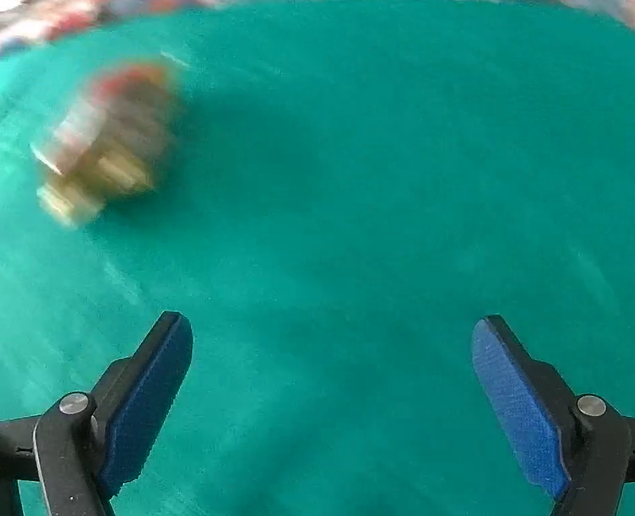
Is distance camera to the point at <97, 133> smaller than 8.7 centimetres? -> no
What is the distance between the camera and the point at <121, 280> (cm)? -> 20
distance camera the point at <401, 78>
Measure in cm. -> 28
